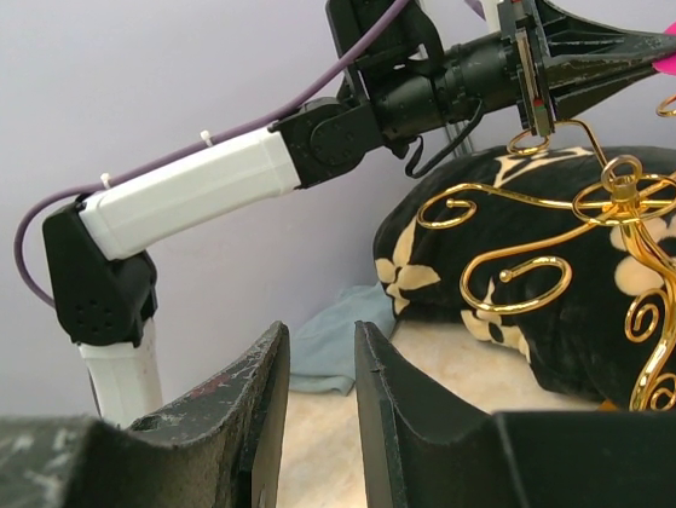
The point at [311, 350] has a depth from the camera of 822 millimetres.
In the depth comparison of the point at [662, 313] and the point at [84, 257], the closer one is the point at [662, 313].
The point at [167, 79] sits 745 millimetres from the camera.
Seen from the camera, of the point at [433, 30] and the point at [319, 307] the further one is the point at [319, 307].
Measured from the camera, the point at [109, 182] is 396 millimetres away.
